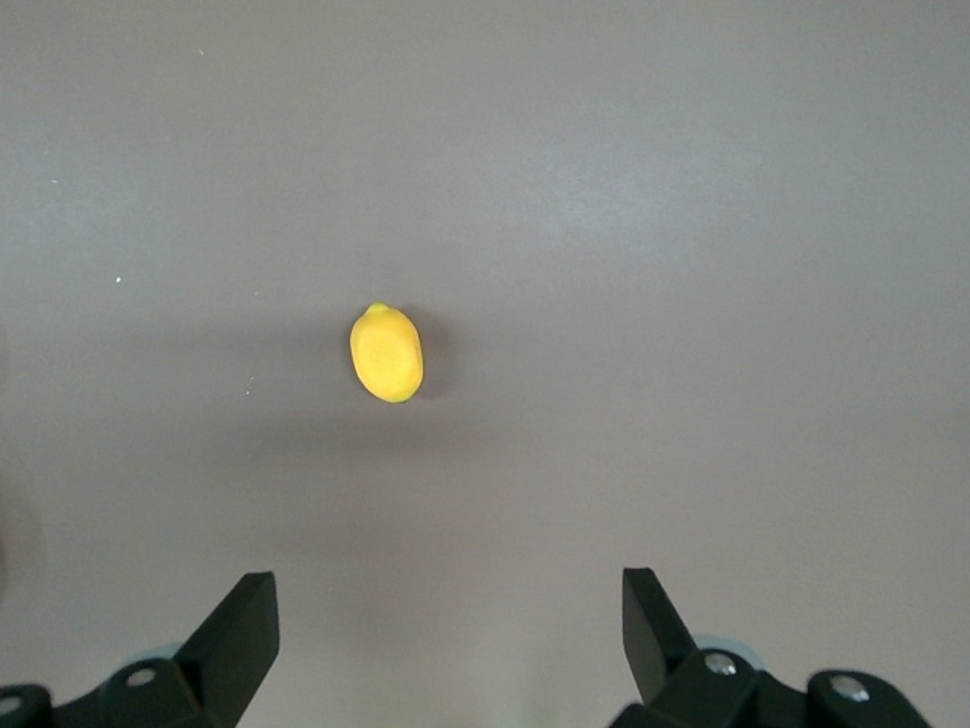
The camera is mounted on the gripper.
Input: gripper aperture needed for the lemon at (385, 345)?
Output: About 5.9 cm
